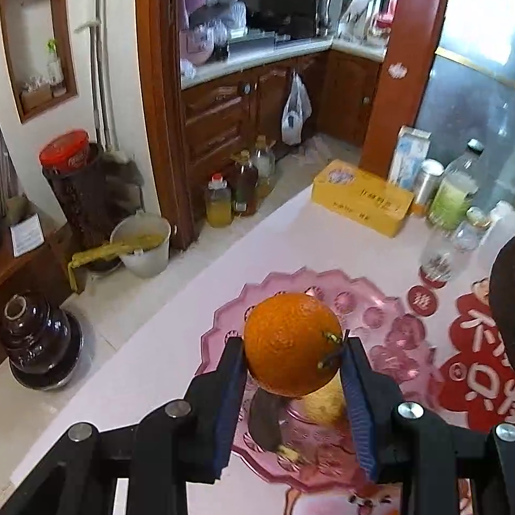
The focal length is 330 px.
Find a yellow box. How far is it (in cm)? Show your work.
Position in the image: (354, 194)
Endpoints: (316, 176), (404, 216)
Apparent size = √((404 - 316)² + (216 - 176)²) = 97 px
Actual size ≈ 18.1 cm
Distance = focal length · actual size / apparent size = 330 · 18.1 / 97 = 61.6 cm
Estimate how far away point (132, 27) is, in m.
0.784
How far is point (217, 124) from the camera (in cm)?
136.4
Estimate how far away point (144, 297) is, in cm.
129.8
